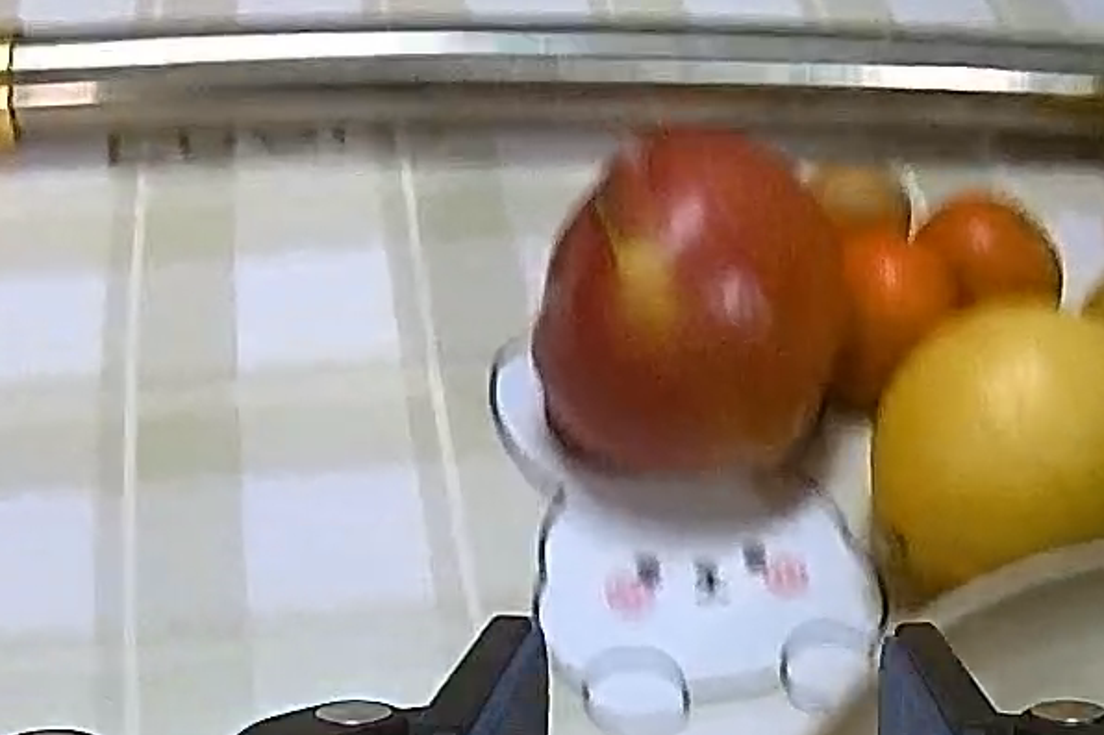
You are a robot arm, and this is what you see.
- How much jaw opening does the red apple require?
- 6.0 centimetres
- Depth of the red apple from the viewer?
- 25.1 centimetres
